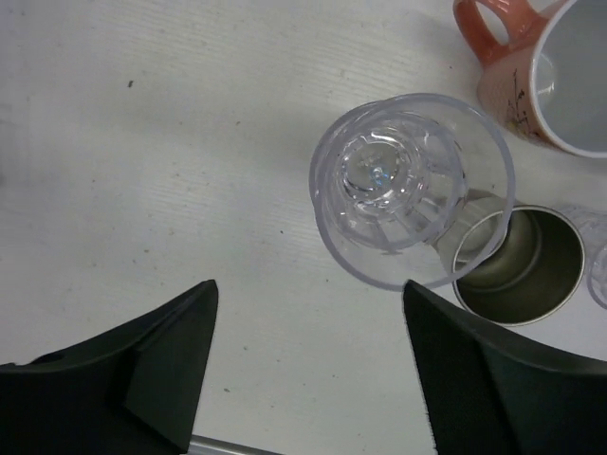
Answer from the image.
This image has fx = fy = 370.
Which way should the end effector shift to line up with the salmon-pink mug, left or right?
Right
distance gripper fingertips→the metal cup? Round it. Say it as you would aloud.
Nineteen centimetres
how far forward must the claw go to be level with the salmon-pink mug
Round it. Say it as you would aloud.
Eight centimetres
